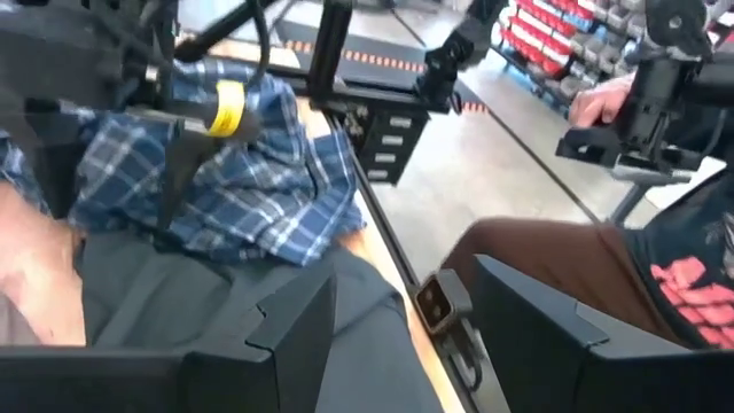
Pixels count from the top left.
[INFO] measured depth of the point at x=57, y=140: 0.242 m
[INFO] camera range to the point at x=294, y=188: 0.350 m
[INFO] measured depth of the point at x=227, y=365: 0.044 m
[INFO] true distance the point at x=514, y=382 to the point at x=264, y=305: 0.056 m
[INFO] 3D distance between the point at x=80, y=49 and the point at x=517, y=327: 0.219 m
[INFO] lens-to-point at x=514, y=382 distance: 0.080 m
